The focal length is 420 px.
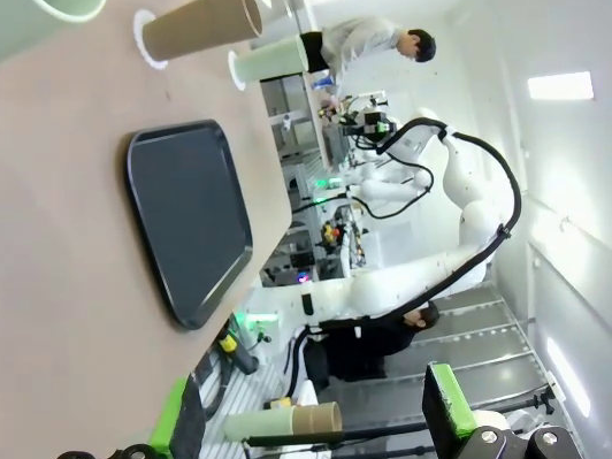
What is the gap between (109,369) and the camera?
1.183 feet

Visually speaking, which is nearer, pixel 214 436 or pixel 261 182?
pixel 214 436

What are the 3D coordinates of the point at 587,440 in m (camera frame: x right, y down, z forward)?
(2.187, 1.605, 2.425)

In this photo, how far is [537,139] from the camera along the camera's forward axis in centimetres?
311.0

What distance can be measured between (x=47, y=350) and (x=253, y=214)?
0.605 metres

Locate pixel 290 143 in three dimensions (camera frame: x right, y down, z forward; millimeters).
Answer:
(-158, -896, 4306)

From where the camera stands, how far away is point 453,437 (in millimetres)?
100

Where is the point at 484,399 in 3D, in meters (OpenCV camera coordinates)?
(1.627, 1.526, 3.352)

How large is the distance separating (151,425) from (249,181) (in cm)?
58.4

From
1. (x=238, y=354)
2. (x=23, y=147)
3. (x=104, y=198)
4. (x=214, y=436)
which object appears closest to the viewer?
(x=23, y=147)

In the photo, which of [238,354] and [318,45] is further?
[318,45]

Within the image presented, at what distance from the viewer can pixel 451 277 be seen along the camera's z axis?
98.6 cm

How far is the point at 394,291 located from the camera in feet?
3.163

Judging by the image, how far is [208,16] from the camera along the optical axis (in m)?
0.503

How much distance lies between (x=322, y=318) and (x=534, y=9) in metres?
2.944

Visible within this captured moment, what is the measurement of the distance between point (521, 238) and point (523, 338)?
1.036 m

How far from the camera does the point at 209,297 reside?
1.962 ft

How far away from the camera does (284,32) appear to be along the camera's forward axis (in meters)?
3.937

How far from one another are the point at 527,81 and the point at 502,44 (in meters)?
0.594

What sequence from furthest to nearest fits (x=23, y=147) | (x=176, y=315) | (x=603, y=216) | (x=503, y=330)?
1. (x=503, y=330)
2. (x=603, y=216)
3. (x=176, y=315)
4. (x=23, y=147)

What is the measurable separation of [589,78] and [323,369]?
2.501 m

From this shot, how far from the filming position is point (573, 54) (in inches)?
87.67

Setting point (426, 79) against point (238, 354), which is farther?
point (426, 79)
